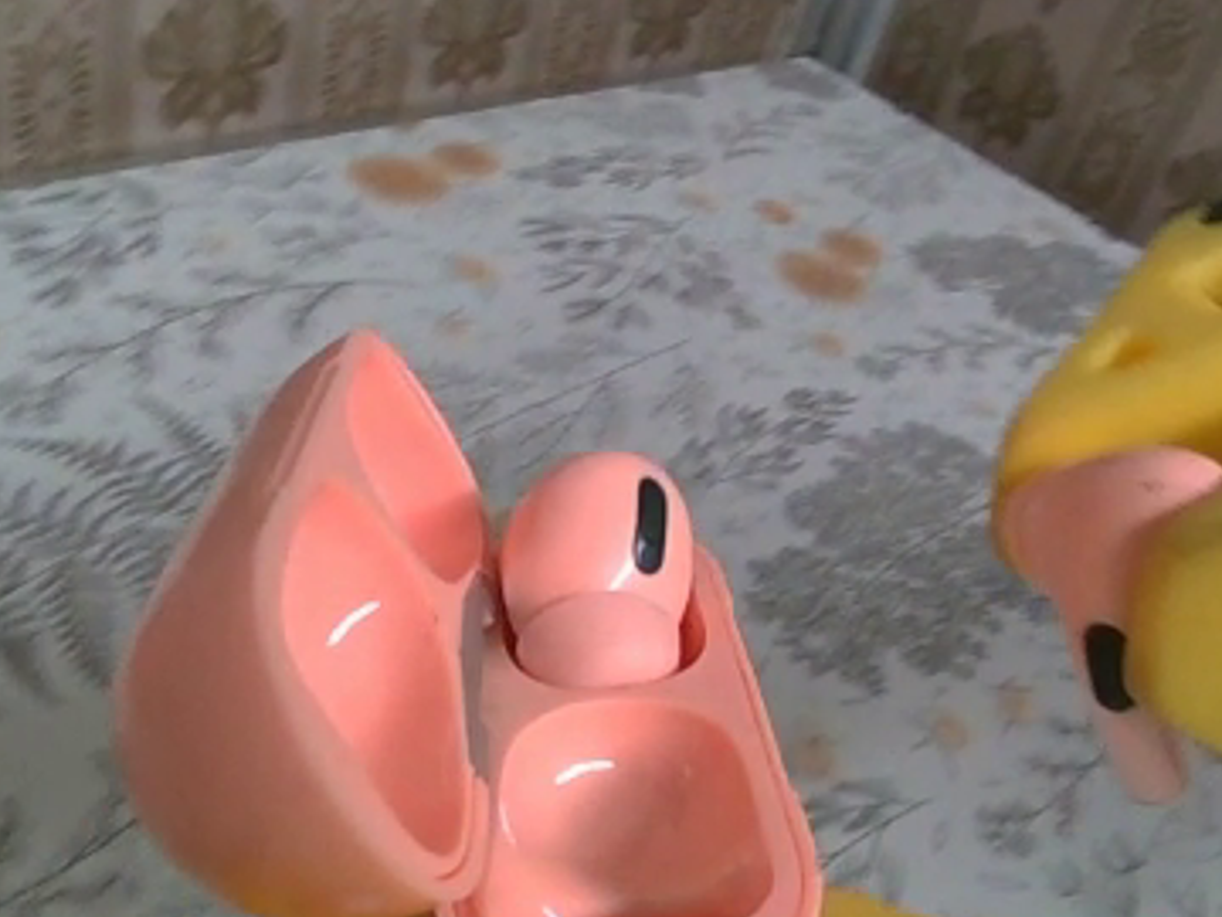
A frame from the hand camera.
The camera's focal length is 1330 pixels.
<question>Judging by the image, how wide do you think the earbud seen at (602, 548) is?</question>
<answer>0.6 inches</answer>
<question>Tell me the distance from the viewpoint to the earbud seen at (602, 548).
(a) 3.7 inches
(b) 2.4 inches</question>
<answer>a</answer>
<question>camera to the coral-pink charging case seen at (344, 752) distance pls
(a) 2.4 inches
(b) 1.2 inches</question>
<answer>a</answer>
